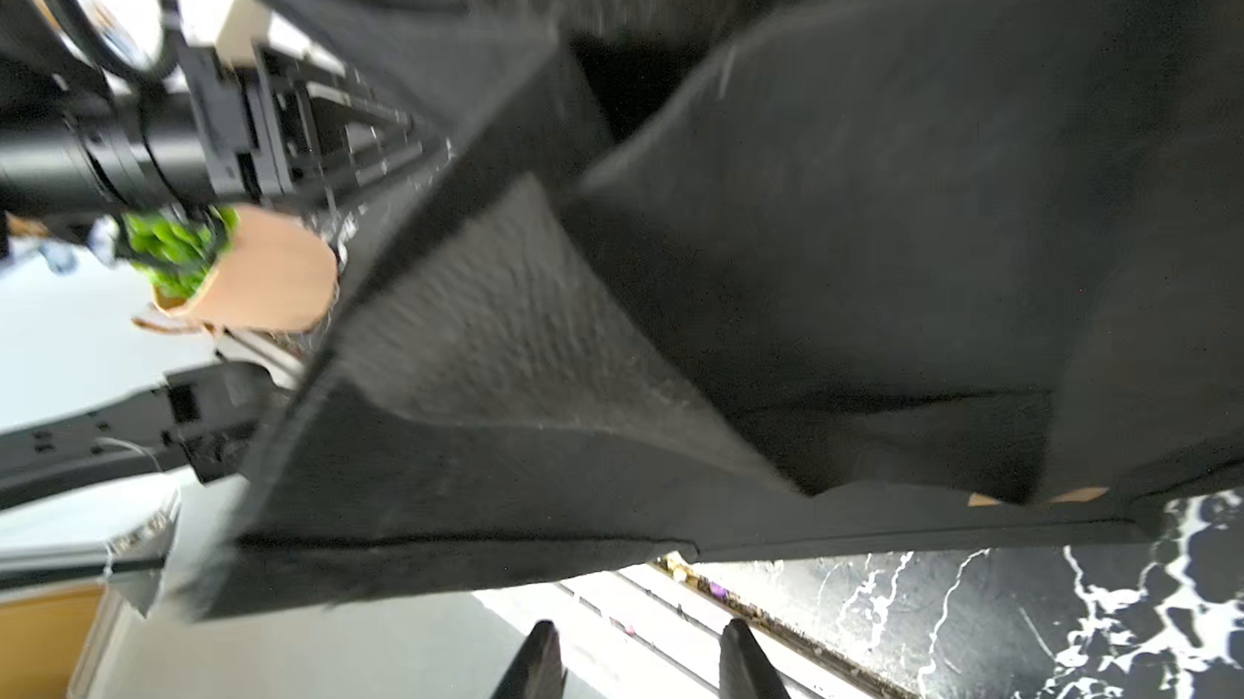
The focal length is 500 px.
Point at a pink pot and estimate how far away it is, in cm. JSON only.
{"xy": [271, 284], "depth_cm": 51.2}
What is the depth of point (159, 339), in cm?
61.4
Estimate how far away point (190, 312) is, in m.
0.471
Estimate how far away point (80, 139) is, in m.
0.227
